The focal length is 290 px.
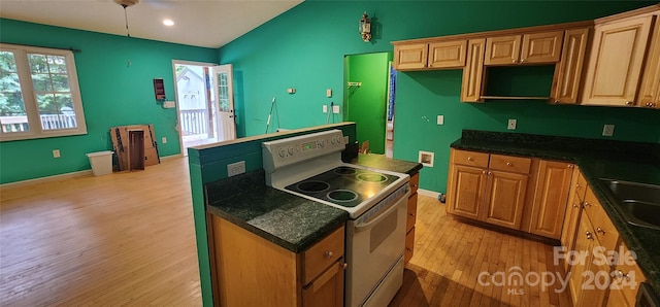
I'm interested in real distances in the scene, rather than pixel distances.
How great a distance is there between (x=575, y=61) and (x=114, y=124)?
21.5ft

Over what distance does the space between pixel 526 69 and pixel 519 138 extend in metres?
0.73

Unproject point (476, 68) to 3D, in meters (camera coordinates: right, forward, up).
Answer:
(1.53, 2.99, 0.89)

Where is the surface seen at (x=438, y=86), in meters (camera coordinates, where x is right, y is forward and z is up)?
(1.36, 3.58, 0.84)

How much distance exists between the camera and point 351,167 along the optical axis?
215cm

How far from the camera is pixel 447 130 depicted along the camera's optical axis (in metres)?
3.64

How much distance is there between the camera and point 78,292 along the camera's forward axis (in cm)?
209

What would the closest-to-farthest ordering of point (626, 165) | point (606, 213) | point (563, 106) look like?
point (606, 213), point (626, 165), point (563, 106)

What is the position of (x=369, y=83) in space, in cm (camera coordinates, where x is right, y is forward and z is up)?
(77, 557, 135)

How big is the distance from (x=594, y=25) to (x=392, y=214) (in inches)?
96.2

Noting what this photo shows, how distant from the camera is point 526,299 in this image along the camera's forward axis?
205 cm

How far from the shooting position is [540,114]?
9.93 feet

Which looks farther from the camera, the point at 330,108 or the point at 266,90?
the point at 266,90

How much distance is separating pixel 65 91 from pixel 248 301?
5247 mm

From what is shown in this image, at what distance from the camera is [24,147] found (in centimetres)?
426

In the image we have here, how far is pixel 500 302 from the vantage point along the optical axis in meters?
2.01

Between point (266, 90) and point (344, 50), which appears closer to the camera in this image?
point (344, 50)

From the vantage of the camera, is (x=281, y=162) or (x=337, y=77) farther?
(x=337, y=77)

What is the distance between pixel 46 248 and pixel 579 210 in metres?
4.45

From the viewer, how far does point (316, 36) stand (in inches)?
185

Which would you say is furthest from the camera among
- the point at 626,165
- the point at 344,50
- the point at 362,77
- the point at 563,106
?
the point at 362,77

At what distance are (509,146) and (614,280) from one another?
1.90m

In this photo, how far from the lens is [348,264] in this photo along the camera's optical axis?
1.47 m
